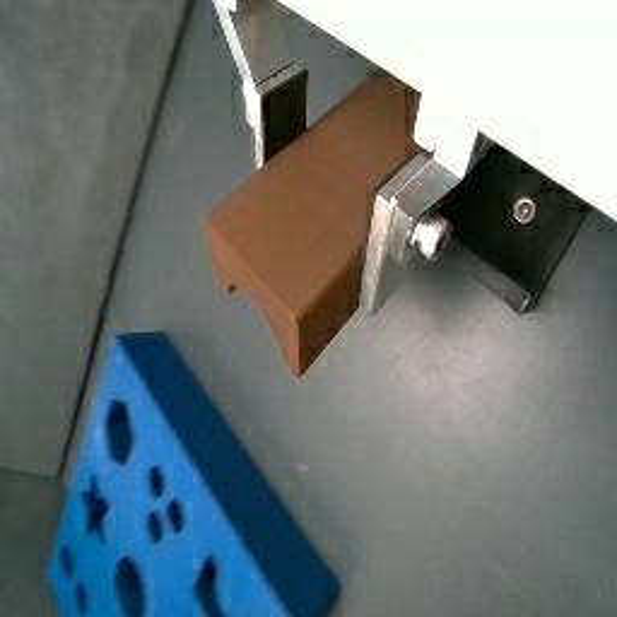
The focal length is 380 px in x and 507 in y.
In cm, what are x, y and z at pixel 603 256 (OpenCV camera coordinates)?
(14.4, -1.9, 17.8)

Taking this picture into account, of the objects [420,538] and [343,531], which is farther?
[343,531]

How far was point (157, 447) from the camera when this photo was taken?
0.284 meters

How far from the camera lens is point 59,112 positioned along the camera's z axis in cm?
33.9

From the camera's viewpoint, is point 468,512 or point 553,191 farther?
point 468,512

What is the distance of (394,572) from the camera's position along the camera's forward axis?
23.5cm

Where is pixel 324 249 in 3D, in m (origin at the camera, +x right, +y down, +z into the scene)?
(0.008, -0.016, 0.127)

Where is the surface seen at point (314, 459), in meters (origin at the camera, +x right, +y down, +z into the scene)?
(0.009, 0.079, 0.267)

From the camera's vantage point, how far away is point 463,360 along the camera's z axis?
213mm

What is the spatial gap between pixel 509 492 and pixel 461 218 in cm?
11.4

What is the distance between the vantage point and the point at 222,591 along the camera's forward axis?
0.247 m

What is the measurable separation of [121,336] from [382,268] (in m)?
0.269

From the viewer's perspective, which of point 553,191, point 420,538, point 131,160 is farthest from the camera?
point 131,160

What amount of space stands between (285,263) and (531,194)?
0.140 metres

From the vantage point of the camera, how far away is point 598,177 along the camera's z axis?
6.1 cm

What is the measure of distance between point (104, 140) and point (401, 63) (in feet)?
1.152

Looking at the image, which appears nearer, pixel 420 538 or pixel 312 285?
pixel 312 285

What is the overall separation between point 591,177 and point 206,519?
256 mm

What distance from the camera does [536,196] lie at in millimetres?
187

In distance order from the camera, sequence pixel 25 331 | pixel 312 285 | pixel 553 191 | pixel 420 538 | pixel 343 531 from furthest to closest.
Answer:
pixel 25 331
pixel 343 531
pixel 420 538
pixel 553 191
pixel 312 285

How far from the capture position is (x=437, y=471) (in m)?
0.221

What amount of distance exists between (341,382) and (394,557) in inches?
3.48

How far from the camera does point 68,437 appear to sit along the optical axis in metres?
0.454
